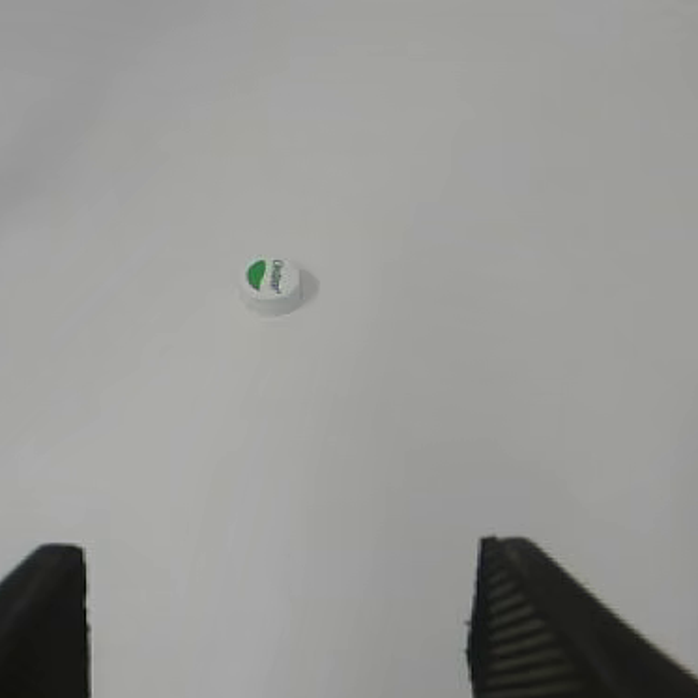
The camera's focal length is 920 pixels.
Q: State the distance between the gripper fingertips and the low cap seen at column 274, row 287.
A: 342 mm
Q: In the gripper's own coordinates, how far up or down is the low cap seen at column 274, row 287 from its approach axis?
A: down by 56 mm
